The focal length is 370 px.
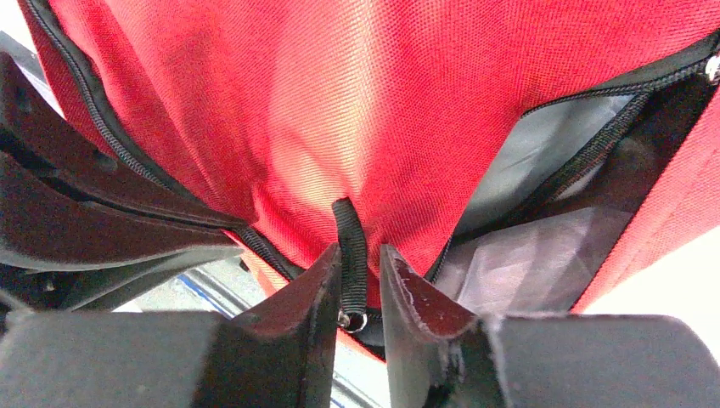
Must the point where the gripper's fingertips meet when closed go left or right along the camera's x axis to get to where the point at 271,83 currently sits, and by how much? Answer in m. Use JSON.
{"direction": "left", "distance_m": 0.035}

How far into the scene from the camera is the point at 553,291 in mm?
146

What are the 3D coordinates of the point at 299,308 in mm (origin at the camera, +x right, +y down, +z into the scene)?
(-14, 22, 82)

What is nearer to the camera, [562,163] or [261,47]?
[261,47]

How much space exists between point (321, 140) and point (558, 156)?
11.7cm

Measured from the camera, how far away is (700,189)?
0.404 feet

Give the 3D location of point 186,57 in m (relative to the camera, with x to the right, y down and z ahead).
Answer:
(-0.075, -0.064, 0.154)

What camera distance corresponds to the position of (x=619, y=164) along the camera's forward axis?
0.162 meters

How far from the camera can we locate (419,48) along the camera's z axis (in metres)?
0.113

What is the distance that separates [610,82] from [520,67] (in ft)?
0.100

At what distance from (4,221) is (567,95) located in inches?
6.32

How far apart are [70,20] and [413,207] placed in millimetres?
182

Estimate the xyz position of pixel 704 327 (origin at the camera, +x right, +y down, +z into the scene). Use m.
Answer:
(0.168, 0.059, 0.179)

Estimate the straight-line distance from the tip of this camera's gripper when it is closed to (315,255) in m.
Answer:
0.023

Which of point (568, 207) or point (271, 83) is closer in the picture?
point (271, 83)

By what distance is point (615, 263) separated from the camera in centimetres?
13.2

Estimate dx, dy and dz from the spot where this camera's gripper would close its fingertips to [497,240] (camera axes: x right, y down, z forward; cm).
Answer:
(6.0, -0.4, 1.4)

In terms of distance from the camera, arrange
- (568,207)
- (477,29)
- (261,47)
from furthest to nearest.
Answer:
(568,207) > (261,47) > (477,29)

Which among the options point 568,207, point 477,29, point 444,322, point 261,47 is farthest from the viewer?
point 568,207

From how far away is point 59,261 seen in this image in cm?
8.5

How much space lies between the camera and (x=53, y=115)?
0.097 metres

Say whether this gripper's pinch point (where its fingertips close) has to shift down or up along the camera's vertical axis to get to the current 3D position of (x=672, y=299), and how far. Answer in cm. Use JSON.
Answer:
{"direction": "down", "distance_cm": 2.7}

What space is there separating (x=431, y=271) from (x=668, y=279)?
0.125 meters

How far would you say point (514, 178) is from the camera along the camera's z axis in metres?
0.186

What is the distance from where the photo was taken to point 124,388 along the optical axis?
30mm

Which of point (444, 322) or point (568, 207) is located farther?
point (568, 207)

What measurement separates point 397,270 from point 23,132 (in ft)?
0.326
